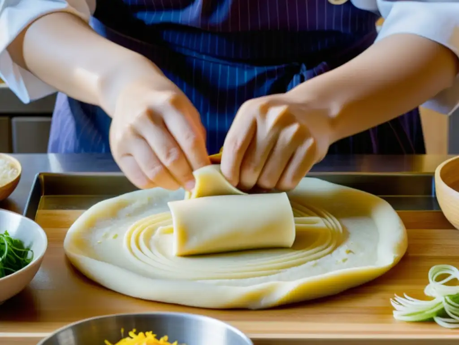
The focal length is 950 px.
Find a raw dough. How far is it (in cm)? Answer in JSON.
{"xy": [238, 274], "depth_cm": 83.0}
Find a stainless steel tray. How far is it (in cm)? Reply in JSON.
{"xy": [117, 185], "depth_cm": 103.7}
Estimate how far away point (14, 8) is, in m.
1.041
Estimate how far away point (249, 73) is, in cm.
107.8
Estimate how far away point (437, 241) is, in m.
0.910
